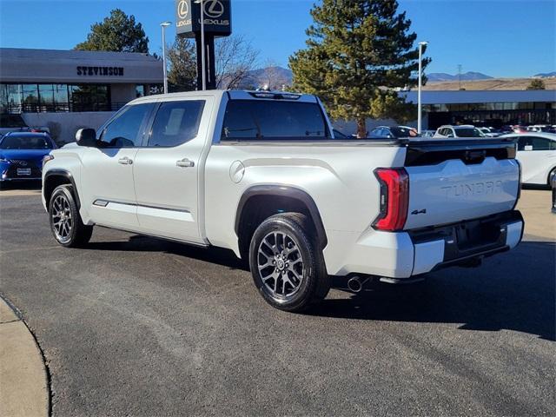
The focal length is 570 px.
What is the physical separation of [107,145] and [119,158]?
16.4 inches

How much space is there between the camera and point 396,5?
36594 millimetres

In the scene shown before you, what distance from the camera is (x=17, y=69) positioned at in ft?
154

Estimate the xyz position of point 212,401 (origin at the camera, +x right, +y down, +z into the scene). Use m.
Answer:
(-0.39, 1.16, 3.42)

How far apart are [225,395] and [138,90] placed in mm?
53871

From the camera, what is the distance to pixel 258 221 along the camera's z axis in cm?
536

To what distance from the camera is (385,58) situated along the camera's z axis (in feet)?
120

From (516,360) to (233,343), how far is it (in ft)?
6.65

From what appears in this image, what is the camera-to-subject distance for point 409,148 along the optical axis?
4.09m

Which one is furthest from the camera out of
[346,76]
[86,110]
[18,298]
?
[86,110]

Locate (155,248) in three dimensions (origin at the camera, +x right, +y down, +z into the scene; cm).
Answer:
(-162, 52, 754)

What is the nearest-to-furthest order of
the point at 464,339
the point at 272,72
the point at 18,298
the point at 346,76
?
the point at 464,339
the point at 18,298
the point at 346,76
the point at 272,72

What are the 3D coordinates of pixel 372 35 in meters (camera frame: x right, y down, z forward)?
(5.85, -10.76, 35.28)

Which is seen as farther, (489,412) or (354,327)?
(354,327)

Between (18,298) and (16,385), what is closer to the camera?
(16,385)

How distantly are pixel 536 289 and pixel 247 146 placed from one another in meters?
3.22

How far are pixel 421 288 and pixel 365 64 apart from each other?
109 feet

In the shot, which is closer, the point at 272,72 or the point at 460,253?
the point at 460,253

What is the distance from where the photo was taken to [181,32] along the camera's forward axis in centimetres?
3778

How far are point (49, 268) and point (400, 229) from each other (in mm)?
4272

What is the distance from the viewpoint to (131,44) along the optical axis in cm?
6856

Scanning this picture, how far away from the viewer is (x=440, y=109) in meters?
66.8

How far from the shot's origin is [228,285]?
5.77 metres
